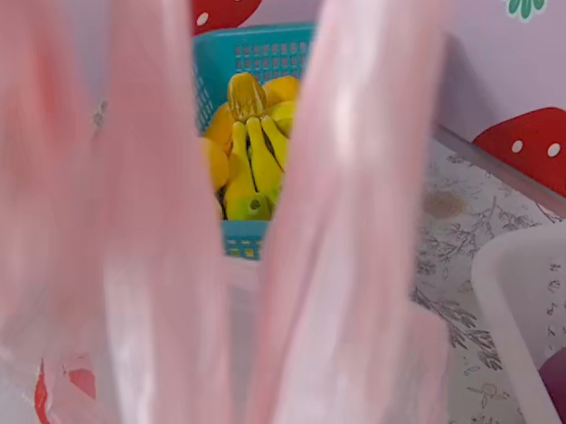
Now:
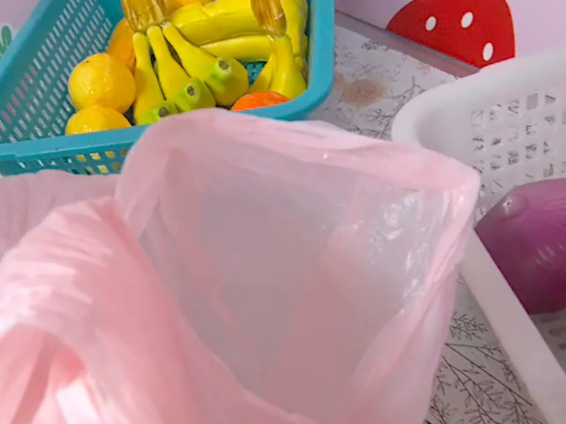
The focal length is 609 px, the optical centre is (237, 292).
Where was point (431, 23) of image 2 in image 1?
[518, 147]
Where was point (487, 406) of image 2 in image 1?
out of view
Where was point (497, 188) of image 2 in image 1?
out of view
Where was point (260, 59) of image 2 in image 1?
hidden
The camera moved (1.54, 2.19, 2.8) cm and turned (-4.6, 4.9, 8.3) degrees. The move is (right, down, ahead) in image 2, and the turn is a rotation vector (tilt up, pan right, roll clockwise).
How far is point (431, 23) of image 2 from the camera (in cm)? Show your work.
Match in image 1: (518, 147)
Lens distortion: small, but non-square pixels can throw off triangulation
Depth ≈ 57.8 cm
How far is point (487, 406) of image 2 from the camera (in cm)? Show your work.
Match in image 1: out of view, so can't triangulate
Depth ≈ 32.2 cm
